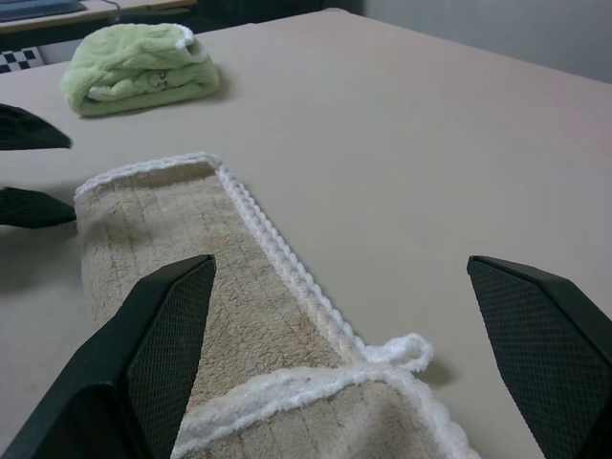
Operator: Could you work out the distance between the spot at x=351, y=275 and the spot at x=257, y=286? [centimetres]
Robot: ~5.5 cm
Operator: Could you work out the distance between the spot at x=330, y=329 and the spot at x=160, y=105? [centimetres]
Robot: ~36.7 cm
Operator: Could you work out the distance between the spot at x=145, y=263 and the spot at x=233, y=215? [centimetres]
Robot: ~6.8 cm
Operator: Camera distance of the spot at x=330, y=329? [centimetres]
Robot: ~18.9 cm
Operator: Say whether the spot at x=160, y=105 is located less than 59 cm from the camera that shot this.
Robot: yep
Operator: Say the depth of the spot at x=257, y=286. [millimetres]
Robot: ~212 mm
